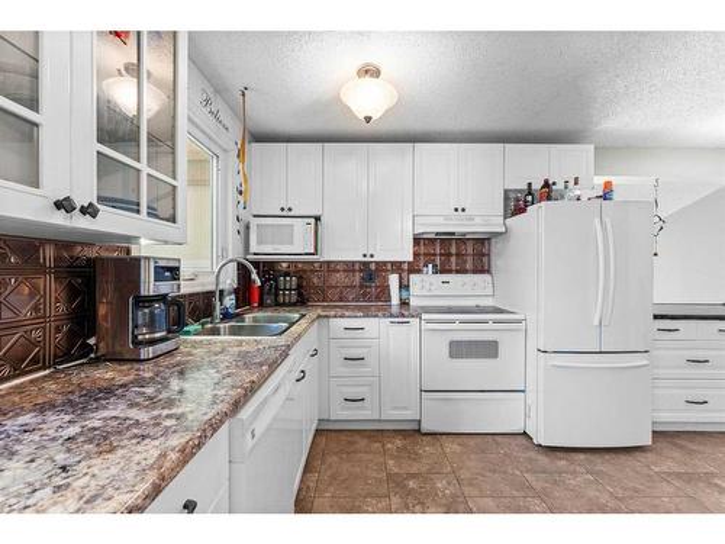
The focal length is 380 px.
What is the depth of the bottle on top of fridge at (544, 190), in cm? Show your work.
Opposite edges: (545, 178), (544, 201)
Real span: about 17.4 cm
Span in the image = sqrt((545 - 544)^2 + (201 - 178)^2) = 23 px
Depth = focal length * real span / span in the image = 380 * 17.4 / 23 = 287.5 cm
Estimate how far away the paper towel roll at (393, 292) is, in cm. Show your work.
Opposite edges: (393, 273), (395, 306)
Real span: about 29.2 cm
Span in the image = sqrt((395 - 393)^2 + (306 - 273)^2) = 33 px
Depth = focal length * real span / span in the image = 380 * 29.2 / 33 = 336.2 cm
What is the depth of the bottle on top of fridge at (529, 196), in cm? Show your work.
Opposite edges: (529, 181), (529, 206)
Real span: about 19.8 cm
Span in the image = 206 - 181 = 25 px
Depth = focal length * real span / span in the image = 380 * 19.8 / 25 = 301.0 cm
